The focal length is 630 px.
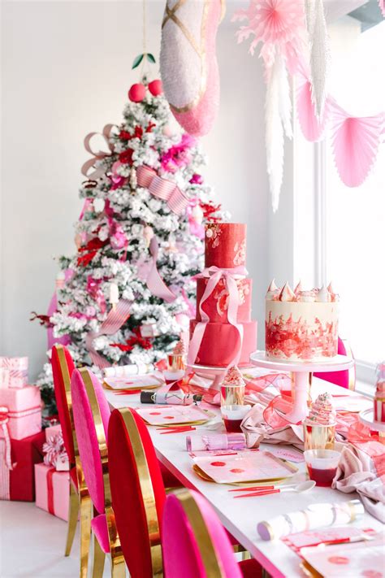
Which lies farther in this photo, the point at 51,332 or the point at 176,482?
the point at 51,332

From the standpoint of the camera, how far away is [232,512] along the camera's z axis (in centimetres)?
112

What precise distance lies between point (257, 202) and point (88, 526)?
2580 millimetres

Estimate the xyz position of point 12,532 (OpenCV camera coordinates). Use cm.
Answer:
(-80, 108, 281)

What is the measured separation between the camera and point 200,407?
190 cm

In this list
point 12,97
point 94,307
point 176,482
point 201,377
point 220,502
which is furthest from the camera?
point 12,97

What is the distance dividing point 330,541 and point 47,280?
3.23 metres

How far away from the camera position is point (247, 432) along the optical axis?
1.58 metres

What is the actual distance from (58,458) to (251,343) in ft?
4.56

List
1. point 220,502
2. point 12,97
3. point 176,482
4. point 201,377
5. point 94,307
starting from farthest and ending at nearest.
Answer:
1. point 12,97
2. point 94,307
3. point 201,377
4. point 176,482
5. point 220,502

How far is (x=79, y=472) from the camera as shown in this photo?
2.04 meters

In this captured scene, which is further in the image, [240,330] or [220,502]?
[240,330]

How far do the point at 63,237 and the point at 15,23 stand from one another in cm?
133

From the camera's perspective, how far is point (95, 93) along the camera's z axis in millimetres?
3977

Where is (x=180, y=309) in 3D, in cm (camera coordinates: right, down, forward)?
(-6, 10, 323)

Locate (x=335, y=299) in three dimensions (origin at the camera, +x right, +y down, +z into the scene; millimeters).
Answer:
(370, 27, 1637)

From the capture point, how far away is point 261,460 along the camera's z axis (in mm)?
1387

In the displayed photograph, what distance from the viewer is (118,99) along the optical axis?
400cm

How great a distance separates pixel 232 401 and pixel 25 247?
8.47 ft

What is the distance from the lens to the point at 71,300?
327 cm

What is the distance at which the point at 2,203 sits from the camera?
12.8 ft

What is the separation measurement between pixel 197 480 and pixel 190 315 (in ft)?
6.69
